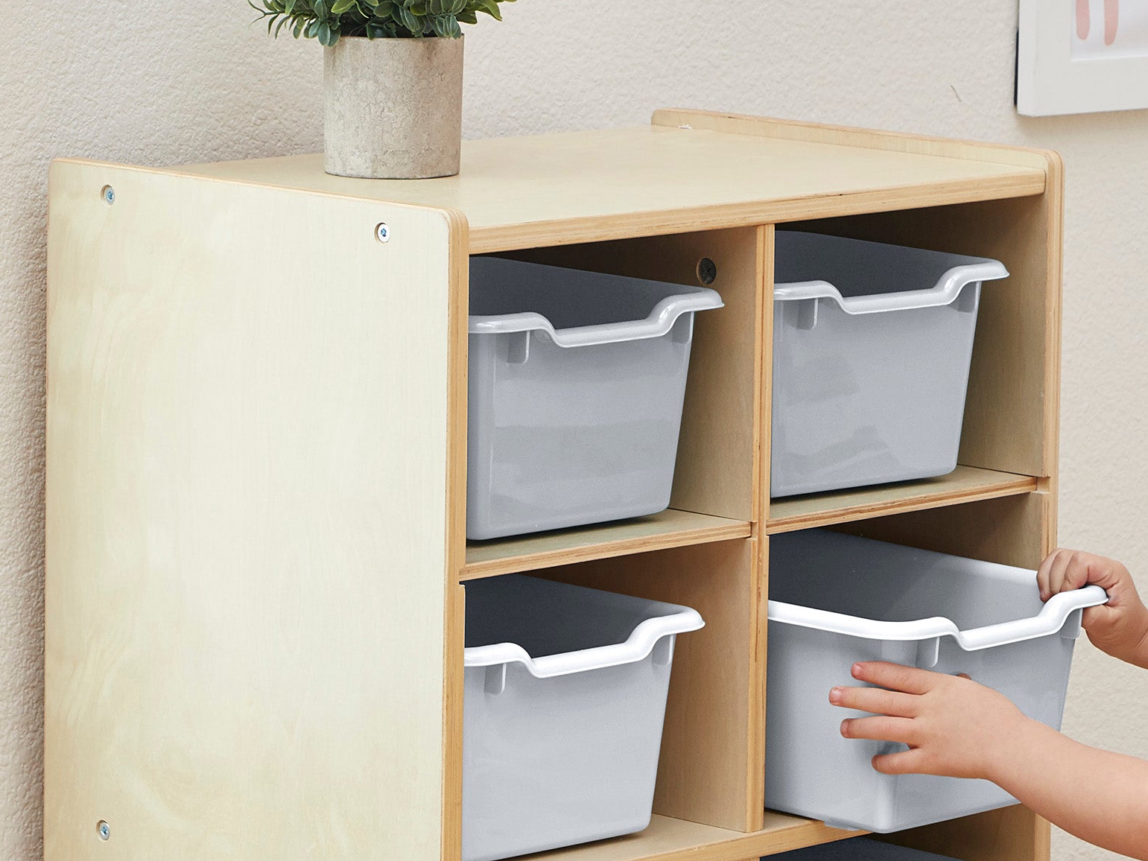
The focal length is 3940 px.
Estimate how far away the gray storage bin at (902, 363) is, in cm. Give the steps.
Endpoints: (795, 228), (795, 496)
True size: about 17.5 cm
Size in the image = 496 - 228 = 268 px
Depth = focal length * true size / size in the image = 3940 * 17.5 / 268 = 257.3 cm
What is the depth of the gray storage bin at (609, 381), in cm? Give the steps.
Endpoints: (513, 258), (513, 536)
True size: about 16.9 cm
Size in the image = 536 - 258 = 278 px
Depth = focal length * true size / size in the image = 3940 * 16.9 / 278 = 239.5 cm
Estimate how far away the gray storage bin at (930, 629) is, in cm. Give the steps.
Endpoints: (769, 597), (1103, 597)
True size: about 21.5 cm
Size in the image = 1103 - 769 = 334 px
Depth = focal length * true size / size in the image = 3940 * 21.5 / 334 = 253.6 cm
